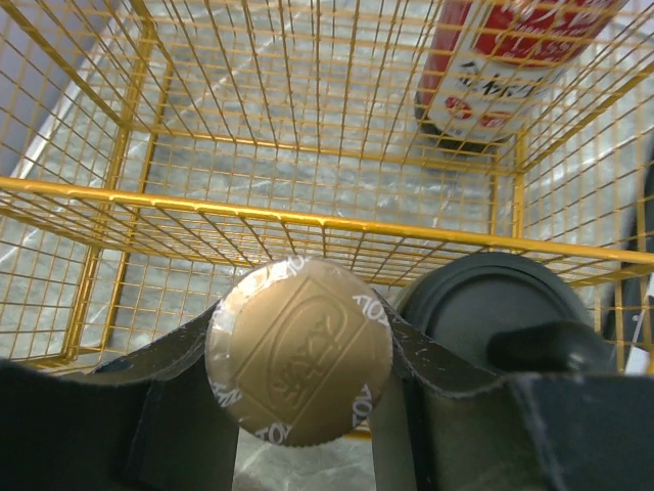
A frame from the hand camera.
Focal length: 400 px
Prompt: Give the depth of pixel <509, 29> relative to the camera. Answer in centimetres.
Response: ~13.9 cm

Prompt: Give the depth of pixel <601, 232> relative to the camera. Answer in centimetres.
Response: ~28.2 cm

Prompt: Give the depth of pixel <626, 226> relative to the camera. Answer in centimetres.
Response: ~27.5 cm

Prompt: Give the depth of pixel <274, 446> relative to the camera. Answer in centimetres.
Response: ~25.6 cm

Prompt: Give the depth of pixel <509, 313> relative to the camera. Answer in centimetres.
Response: ~11.9 cm

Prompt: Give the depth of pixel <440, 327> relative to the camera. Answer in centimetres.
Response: ~12.1 cm

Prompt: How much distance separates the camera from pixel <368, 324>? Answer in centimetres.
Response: ~7.3 cm

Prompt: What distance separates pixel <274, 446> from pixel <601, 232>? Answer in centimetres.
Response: ~26.9 cm

